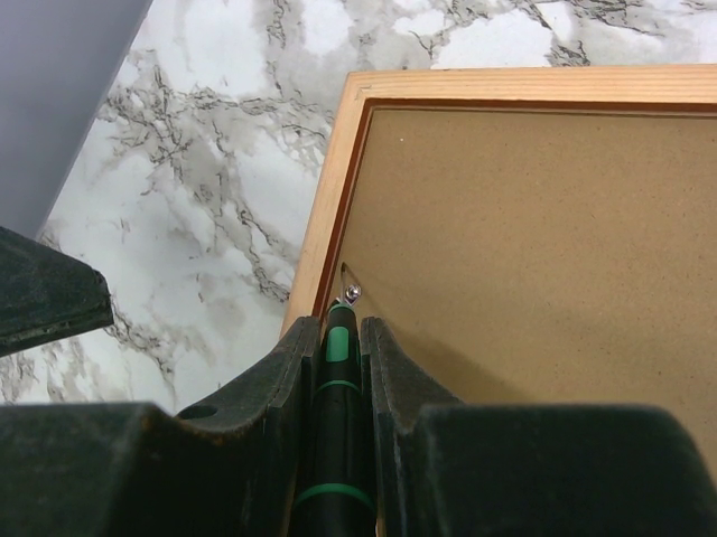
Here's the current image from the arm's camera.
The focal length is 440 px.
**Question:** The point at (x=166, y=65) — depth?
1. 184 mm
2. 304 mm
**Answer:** 2

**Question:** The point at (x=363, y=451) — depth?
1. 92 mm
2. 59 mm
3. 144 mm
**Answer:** 1

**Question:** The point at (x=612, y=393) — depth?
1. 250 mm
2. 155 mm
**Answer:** 2

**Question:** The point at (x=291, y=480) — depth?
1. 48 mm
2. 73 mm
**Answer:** 2

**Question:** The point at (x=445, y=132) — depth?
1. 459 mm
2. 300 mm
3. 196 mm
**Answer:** 3

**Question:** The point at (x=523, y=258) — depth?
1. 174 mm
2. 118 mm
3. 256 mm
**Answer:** 1

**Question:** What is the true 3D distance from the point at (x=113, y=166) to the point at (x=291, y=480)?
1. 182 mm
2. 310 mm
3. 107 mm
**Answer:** 2

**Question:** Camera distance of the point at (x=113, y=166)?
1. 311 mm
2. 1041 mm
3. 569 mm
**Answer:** 1

